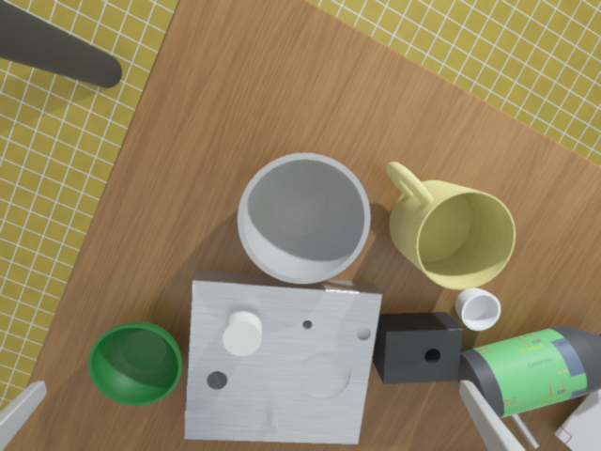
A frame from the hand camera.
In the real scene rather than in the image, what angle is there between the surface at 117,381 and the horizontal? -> 62°
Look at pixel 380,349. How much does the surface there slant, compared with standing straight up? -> 1°
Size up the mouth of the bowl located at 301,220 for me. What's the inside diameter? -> 9.7 centimetres
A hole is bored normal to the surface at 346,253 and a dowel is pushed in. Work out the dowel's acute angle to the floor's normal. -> 83°
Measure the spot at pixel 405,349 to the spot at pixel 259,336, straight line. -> 13.7 centimetres
